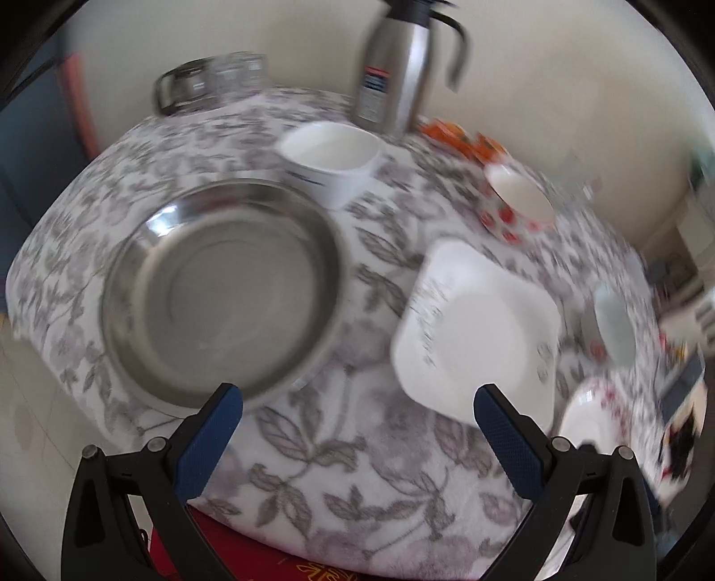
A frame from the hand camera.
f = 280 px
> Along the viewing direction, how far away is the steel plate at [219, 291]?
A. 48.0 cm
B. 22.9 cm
B. 22.9 cm
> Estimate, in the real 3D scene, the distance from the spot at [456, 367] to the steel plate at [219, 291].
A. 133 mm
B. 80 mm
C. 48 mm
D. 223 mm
D. 223 mm
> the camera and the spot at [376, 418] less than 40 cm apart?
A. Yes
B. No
A. Yes
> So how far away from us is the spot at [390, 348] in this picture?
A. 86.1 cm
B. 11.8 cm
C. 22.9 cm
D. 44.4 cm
C. 22.9 cm
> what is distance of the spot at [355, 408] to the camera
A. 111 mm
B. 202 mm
B. 202 mm
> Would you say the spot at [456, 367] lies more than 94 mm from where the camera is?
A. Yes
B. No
A. Yes
